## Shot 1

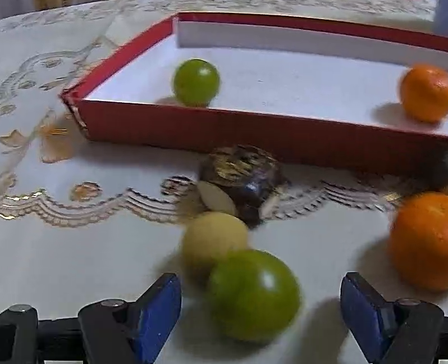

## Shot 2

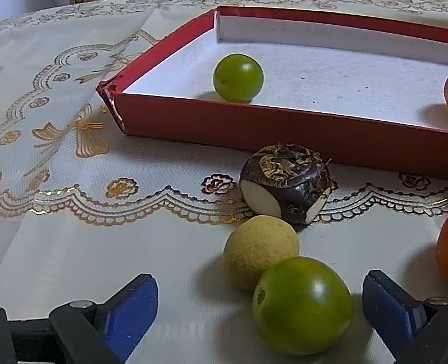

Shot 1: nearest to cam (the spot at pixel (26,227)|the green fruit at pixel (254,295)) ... The green fruit at pixel (254,295)
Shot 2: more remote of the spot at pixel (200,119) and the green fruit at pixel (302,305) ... The spot at pixel (200,119)
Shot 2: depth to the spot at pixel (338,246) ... 180 mm
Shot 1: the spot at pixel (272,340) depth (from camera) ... 150 mm
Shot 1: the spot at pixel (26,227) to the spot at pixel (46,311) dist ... 59 mm
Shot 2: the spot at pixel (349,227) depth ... 190 mm
